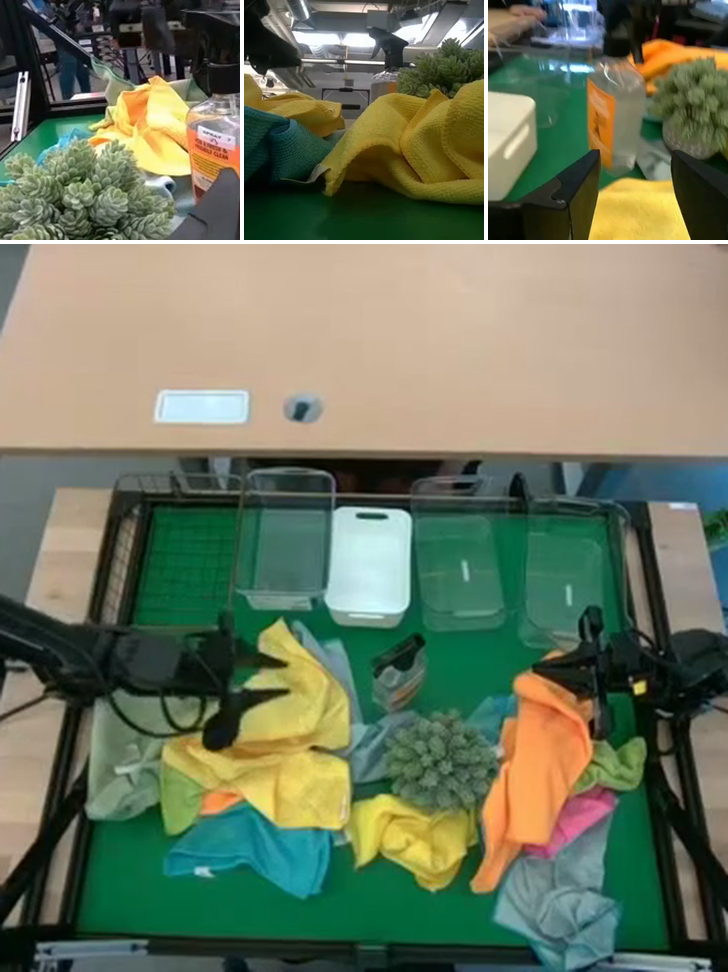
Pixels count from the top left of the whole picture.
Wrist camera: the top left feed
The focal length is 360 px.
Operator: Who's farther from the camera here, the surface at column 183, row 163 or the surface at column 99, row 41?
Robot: The surface at column 99, row 41, I'd say.
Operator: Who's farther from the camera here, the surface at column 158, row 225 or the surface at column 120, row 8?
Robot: The surface at column 120, row 8, I'd say.
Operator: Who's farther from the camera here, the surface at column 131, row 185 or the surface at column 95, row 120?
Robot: The surface at column 95, row 120, I'd say.
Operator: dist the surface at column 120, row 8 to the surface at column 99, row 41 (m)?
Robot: Somewhere around 1.910 m.
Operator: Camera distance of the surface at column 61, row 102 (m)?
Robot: I'd say 0.865 m.
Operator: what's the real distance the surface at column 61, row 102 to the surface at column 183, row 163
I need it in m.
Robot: approx 0.495 m
